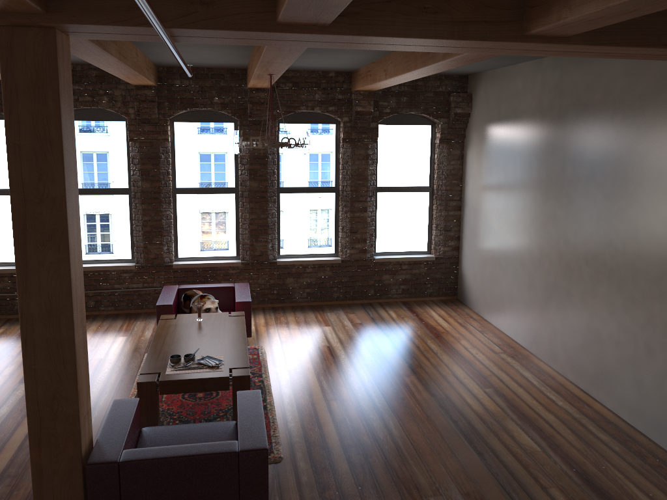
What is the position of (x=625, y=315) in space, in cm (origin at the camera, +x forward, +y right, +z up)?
(518, 262, -83)

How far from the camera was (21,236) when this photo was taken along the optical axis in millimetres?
3234

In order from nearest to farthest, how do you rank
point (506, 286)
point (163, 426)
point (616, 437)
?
point (163, 426)
point (616, 437)
point (506, 286)

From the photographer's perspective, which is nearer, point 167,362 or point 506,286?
point 167,362

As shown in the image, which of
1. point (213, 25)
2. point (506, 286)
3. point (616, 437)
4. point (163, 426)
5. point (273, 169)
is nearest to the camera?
point (213, 25)

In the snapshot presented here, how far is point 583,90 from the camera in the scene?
574 cm

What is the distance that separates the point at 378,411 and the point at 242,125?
4.41 metres

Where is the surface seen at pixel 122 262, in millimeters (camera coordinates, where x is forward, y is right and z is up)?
(8155, -2987, -556)

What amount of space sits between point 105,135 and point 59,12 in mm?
5210

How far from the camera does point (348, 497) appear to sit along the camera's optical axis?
4068 mm

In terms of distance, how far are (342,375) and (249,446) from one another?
102 inches

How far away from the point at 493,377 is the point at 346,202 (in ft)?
11.2

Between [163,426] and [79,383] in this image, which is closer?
[79,383]

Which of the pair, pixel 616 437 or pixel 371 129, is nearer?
pixel 616 437

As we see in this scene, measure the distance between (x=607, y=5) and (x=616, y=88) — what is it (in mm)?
2894

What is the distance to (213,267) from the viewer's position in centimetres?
825

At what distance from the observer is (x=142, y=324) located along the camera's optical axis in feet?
25.1

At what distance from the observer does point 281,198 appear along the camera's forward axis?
27.7 ft

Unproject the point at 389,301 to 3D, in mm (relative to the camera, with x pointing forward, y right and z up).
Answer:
(8794, 849, -1186)

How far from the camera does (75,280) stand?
3407mm

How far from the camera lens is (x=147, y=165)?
7876 mm

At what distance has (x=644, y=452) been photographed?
469 cm

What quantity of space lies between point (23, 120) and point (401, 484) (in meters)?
3.47
